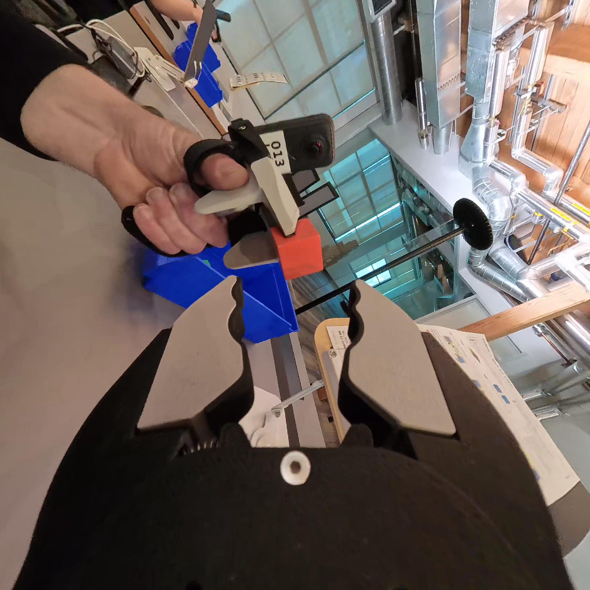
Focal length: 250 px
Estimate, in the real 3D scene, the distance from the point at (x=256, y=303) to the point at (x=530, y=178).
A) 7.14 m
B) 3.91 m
B)
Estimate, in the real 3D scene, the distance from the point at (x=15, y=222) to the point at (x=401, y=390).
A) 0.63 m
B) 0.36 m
B)
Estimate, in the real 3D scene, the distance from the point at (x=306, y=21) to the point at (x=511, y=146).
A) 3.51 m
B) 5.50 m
A)
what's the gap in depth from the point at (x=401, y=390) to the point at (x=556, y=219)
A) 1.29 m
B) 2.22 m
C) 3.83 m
B)
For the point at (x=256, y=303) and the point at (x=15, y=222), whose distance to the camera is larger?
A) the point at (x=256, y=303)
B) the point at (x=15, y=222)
A)
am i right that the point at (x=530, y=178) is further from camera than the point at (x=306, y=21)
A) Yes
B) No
B)
